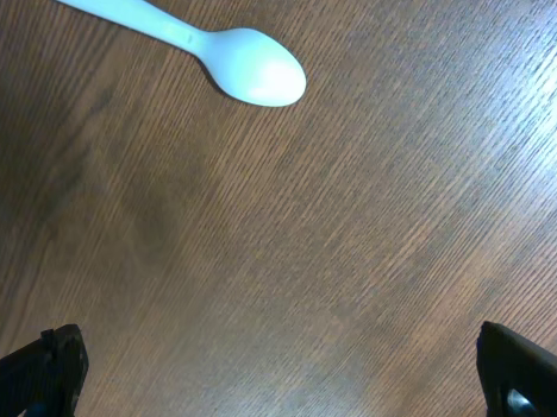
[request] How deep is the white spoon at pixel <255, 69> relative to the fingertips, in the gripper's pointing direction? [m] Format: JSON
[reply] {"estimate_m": 0.129}
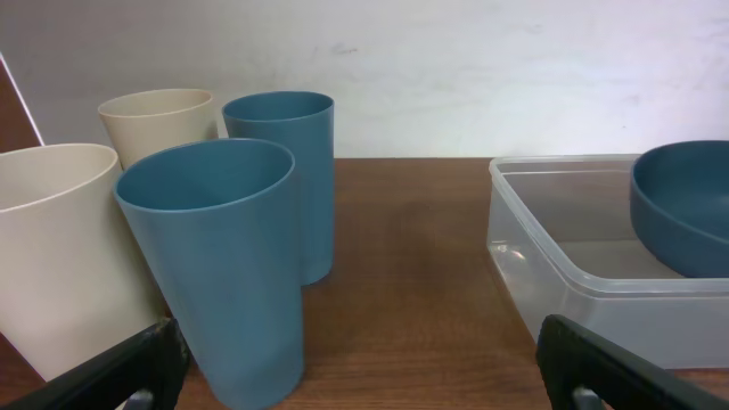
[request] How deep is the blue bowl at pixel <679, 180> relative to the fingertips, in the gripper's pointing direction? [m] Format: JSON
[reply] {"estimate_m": 0.274}
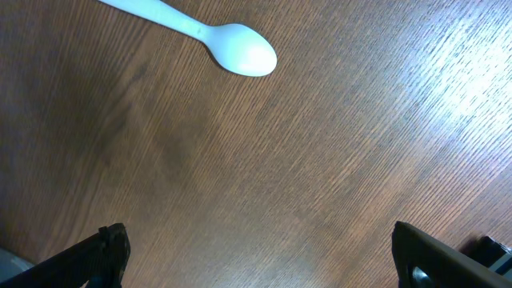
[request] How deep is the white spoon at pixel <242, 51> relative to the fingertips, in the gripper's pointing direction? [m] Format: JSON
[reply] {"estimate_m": 0.129}
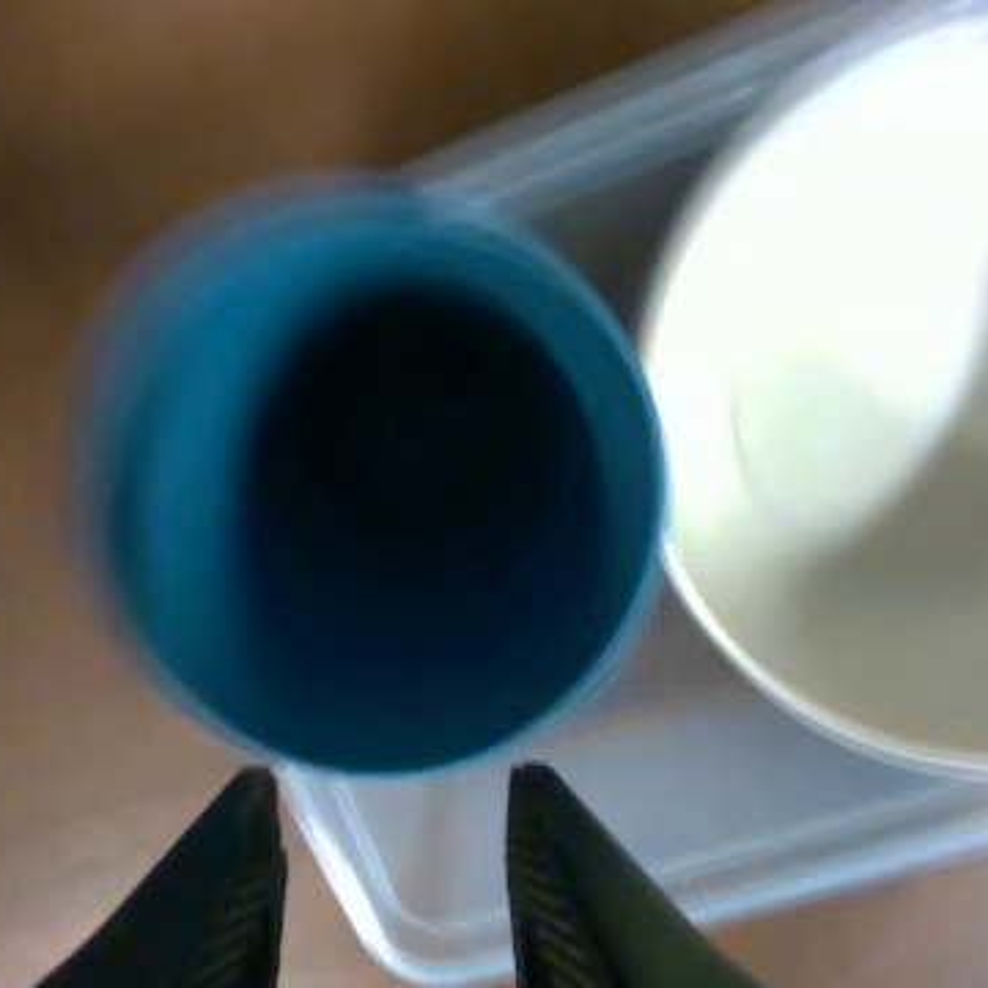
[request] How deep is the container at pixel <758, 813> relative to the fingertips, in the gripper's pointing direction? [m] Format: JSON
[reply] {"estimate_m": 0.161}
